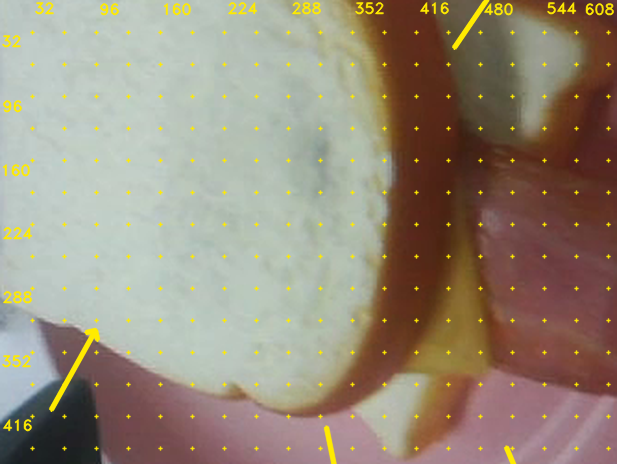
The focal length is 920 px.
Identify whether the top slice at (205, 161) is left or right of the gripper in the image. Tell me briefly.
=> Pretty sure it's left.
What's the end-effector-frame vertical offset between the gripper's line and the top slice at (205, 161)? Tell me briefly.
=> Target offset 1.1cm up.
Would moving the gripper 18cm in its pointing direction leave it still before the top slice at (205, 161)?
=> No
